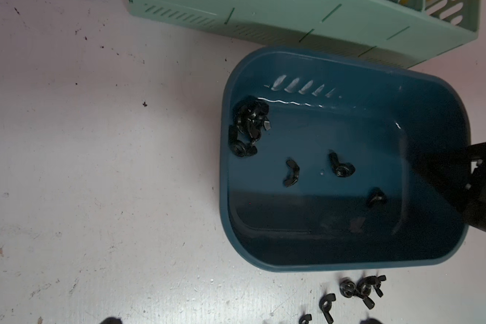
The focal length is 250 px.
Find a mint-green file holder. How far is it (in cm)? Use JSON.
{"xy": [306, 11], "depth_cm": 20.5}
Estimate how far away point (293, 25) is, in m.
0.225
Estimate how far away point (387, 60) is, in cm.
28.8
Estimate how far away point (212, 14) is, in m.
0.209
